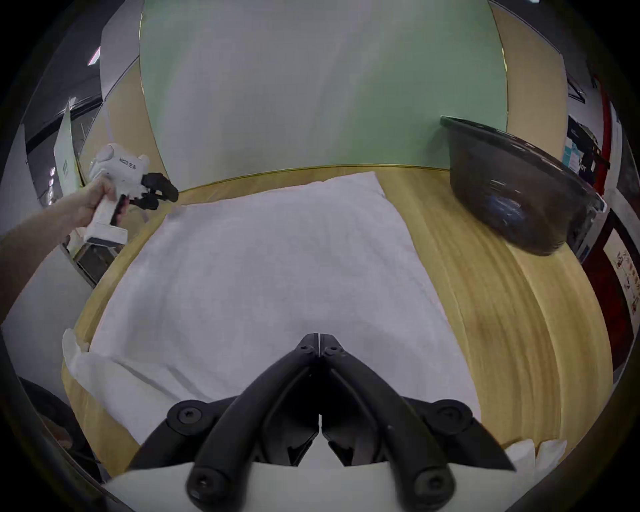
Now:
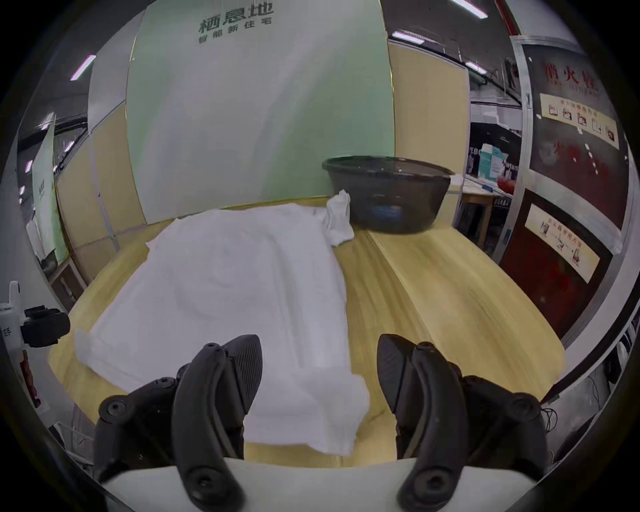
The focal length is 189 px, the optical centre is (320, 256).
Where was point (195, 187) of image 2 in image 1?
[234, 145]
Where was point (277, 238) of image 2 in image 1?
[385, 242]
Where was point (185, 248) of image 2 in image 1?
[216, 240]
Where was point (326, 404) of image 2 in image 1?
out of view
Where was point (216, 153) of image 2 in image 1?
[264, 97]
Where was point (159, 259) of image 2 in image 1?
[177, 259]
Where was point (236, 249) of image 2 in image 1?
[307, 258]
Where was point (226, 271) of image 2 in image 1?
[294, 313]
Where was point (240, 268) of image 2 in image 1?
[323, 311]
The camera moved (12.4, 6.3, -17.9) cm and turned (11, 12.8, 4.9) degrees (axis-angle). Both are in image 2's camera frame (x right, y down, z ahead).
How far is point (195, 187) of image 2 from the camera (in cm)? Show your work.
Match in image 1: (234, 145)
Lens distortion: too large to triangulate
Estimated depth ≈ 61.8 cm
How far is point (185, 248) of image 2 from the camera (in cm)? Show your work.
Match in image 1: (216, 240)
Lens distortion: too large to triangulate
Estimated depth ≈ 41.5 cm
